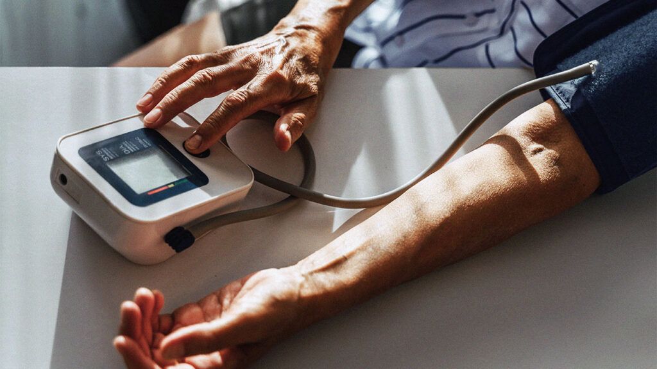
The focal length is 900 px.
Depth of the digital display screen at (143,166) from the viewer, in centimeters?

62.7

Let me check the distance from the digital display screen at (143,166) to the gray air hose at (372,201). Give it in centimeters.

17.2

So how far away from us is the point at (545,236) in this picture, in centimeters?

68.2

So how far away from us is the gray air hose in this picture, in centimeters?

68.0

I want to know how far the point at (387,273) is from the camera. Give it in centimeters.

63.4

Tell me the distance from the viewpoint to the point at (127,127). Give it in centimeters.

65.6

